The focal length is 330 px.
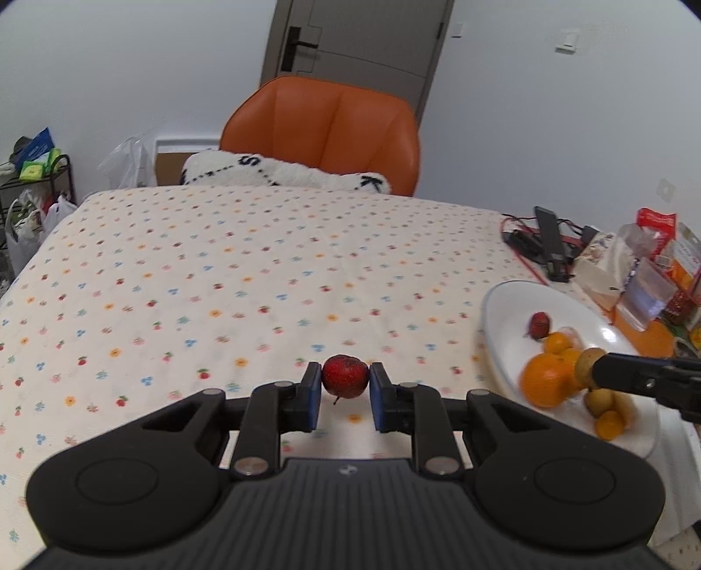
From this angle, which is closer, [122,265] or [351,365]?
[351,365]

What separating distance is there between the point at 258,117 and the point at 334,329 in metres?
0.656

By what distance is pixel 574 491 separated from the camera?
43 millimetres

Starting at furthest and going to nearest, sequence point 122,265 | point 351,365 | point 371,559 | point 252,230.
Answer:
point 252,230 > point 122,265 > point 351,365 > point 371,559

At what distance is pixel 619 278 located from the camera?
0.360 m

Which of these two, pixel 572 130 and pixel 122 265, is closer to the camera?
pixel 122 265

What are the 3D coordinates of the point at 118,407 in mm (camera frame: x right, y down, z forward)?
(-133, 66, 146)

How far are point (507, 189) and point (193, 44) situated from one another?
152.8 cm

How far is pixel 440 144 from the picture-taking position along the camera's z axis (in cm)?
148.7

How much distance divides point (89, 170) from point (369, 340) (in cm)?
180.2

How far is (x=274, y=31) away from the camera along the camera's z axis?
1.119 metres

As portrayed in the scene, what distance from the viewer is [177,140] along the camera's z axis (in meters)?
1.319

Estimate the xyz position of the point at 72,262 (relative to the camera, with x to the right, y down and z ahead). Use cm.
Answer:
(-26.0, -2.9, 22.5)

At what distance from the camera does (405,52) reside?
1344mm

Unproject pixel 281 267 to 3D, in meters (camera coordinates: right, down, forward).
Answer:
(-0.060, -0.023, 0.288)

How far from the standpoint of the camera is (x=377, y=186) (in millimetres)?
667

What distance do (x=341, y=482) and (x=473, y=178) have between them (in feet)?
4.799

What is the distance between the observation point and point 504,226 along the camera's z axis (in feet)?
1.762

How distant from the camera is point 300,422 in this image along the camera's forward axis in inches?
3.92

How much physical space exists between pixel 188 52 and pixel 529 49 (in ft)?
4.829

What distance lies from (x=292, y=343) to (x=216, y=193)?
10.62 inches

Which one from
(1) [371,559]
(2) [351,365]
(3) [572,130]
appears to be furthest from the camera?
(3) [572,130]

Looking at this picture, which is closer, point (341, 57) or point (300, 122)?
point (300, 122)
